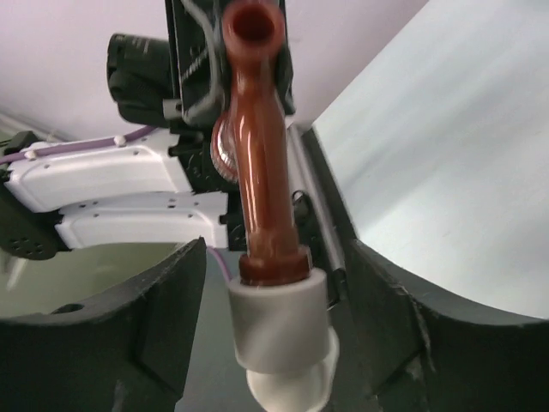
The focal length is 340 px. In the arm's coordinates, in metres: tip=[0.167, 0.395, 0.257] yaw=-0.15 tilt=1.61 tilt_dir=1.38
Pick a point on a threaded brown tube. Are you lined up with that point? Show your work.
Threaded brown tube: at (250, 132)
Where the gripper would land if lowered vertically: (502, 360)
Offset right in the picture ≈ 0.034 m, after correcting for the viewing angle (in raw pixels, the point is left of the landing spot)
Offset up in the picture ≈ 0.011 m
Picture right, in the arm's axes = (cos(yaw), sin(yaw)) = (cos(-0.15), sin(-0.15)) = (0.989, -0.149)
Picture up, in the arm's axes = (-sin(yaw), cos(yaw)) = (0.149, 0.989)
Move = offset right · picture right + offset up · picture up = 0.034 · (0.989, -0.149) + 0.011 · (0.149, 0.989) = (0.035, 0.006) m
Goal = tip + move = (0.167, 0.395) + (0.035, 0.006) = (0.202, 0.401) m
Distance to move = √(0.035² + 0.006²) = 0.036 m
Lined up (within 0.02 m)? 0.036 ≥ 0.02, so no
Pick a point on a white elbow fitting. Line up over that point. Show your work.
White elbow fitting: at (286, 347)
Where the gripper would land if lowered vertically: (502, 360)
Offset right in the picture ≈ 0.010 m, after correcting for the viewing angle (in raw pixels, the point is left of the landing spot)
Offset up in the picture ≈ -0.048 m, after correcting for the viewing angle (in raw pixels, the point is above the landing spot)
Picture right, in the arm's axes = (cos(yaw), sin(yaw)) = (cos(-0.15), sin(-0.15)) = (0.989, -0.149)
Picture up, in the arm's axes = (-sin(yaw), cos(yaw)) = (0.149, 0.989)
Move = offset right · picture right + offset up · picture up = 0.010 · (0.989, -0.149) + (-0.048) · (0.149, 0.989) = (0.003, -0.049) m
Goal = tip + move = (0.167, 0.395) + (0.003, -0.049) = (0.170, 0.346) m
Distance to move = √(0.003² + (-0.049)²) = 0.049 m
Already lined up (within 0.02 m)? 0.049 ≥ 0.02, so no
